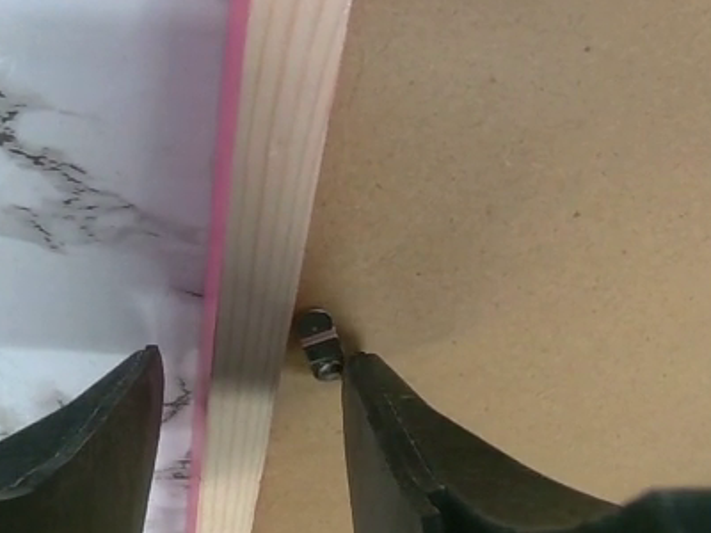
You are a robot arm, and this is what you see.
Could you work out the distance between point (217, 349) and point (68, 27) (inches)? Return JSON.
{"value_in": 2.6}

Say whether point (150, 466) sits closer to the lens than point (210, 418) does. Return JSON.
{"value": true}

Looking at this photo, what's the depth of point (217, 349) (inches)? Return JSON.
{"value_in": 5.5}

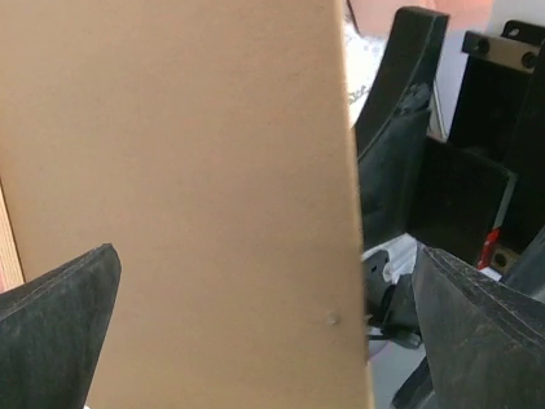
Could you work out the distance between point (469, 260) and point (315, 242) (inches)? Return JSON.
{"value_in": 3.0}

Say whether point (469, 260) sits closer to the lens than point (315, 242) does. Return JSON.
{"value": false}

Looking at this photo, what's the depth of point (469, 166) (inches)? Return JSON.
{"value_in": 7.7}

